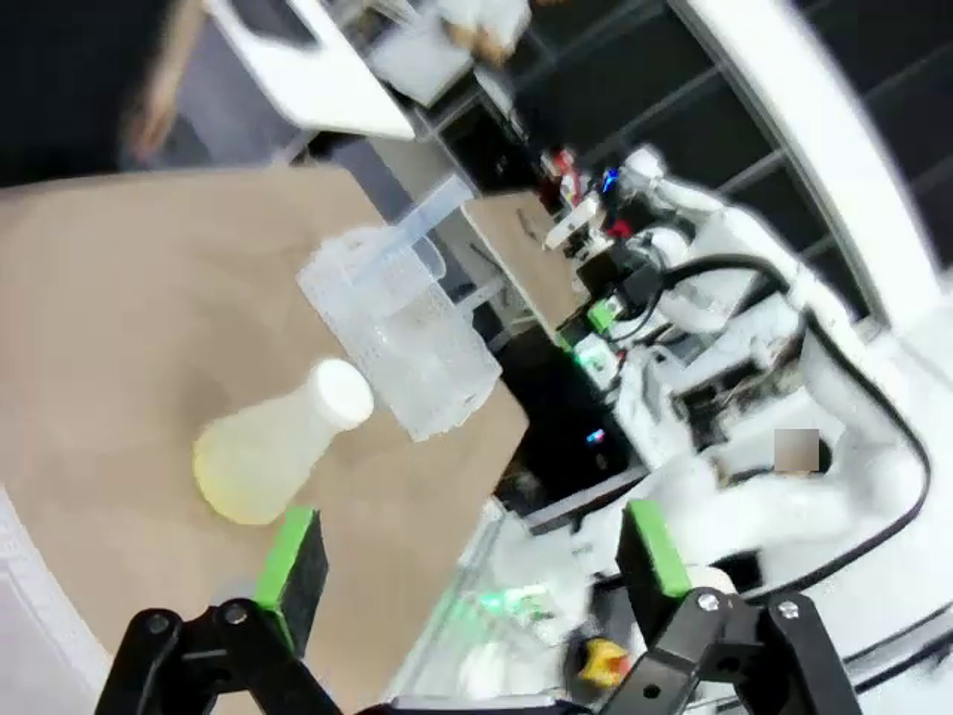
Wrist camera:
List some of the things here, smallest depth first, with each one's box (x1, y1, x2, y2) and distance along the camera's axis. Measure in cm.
- flask with yellow liquid: [194, 359, 374, 524]; 40.1 cm
- white plastic basket: [298, 177, 500, 441]; 83.1 cm
- yellow object: [578, 638, 630, 690]; 89.6 cm
- white table: [205, 0, 415, 140]; 110.3 cm

